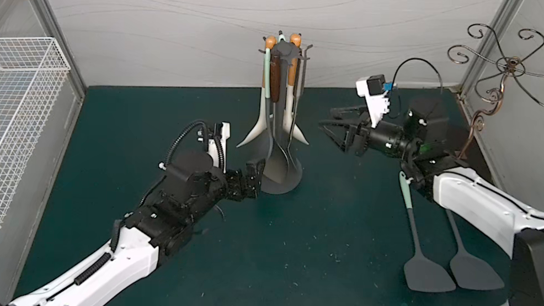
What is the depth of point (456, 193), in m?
0.605
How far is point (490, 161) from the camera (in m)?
1.129
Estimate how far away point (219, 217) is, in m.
0.720
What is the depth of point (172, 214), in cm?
62.4
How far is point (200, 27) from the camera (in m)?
1.094
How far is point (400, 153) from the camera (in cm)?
73.5
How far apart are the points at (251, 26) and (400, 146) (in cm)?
55.1
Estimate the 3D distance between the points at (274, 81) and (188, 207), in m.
0.291
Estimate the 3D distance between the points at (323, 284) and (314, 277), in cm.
2.3
